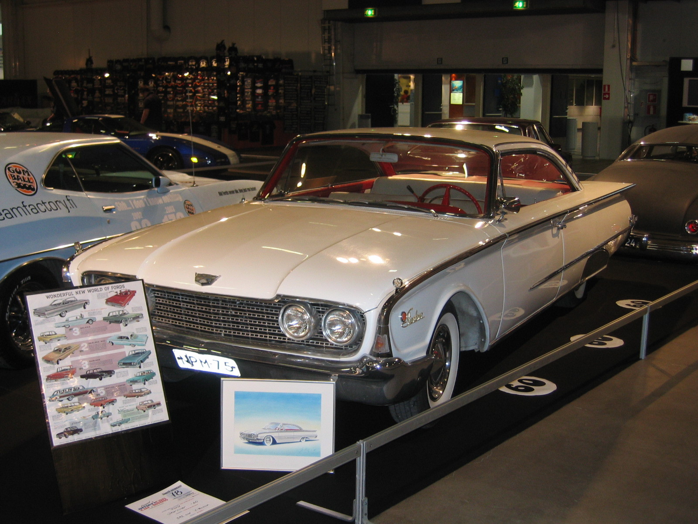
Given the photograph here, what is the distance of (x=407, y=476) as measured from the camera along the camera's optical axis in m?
3.42

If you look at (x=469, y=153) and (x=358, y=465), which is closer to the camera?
(x=358, y=465)

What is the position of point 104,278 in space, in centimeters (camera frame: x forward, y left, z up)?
(395, 131, -9)

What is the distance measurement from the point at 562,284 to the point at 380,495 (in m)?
2.53

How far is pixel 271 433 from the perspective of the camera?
10.8 ft

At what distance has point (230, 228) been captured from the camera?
4230 millimetres

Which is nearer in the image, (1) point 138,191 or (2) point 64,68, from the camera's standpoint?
(1) point 138,191

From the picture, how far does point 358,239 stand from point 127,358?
1310mm

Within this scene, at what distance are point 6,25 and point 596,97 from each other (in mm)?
23168

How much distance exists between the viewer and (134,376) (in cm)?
324

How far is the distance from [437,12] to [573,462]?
1757 centimetres

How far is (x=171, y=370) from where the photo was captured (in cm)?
424

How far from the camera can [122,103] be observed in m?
24.3

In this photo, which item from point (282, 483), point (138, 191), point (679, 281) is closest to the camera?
point (282, 483)

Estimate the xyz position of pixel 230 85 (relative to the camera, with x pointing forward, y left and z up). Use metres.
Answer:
(21.25, 3.42, 5.07)

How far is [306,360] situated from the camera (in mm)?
3408

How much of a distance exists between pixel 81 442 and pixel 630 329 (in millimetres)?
4242

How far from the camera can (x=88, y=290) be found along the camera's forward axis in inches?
124

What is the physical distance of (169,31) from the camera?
25.5 meters

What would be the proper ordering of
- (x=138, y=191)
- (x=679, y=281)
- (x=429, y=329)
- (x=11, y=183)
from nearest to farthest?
(x=429, y=329), (x=11, y=183), (x=138, y=191), (x=679, y=281)

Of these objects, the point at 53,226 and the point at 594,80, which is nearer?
the point at 53,226

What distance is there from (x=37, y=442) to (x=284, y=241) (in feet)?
5.38

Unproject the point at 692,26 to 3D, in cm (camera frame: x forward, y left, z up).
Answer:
(1683, -781, 536)
